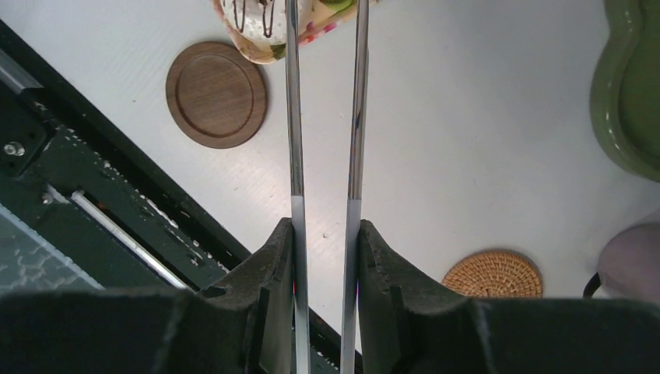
Is the wooden coaster located at (x=214, y=87) narrower than 0.13 m or not? Yes or no?

yes

Vertical direction only, in the image: which way is the woven coaster located at (x=496, y=273) from the floral-patterned rectangular tray located at (x=262, y=54), up or down?

down

If the robot picked up the floral-patterned rectangular tray located at (x=262, y=54), would it need to carry it left or right to reach the woven coaster located at (x=496, y=273)?

right

Look at the woven coaster located at (x=496, y=273): is the wooden coaster located at (x=214, y=87) to its left or its right in the photo?

left

Does the woven coaster located at (x=496, y=273) need to move down or up in the image so that it reaches the wooden coaster located at (x=214, y=87)?

up

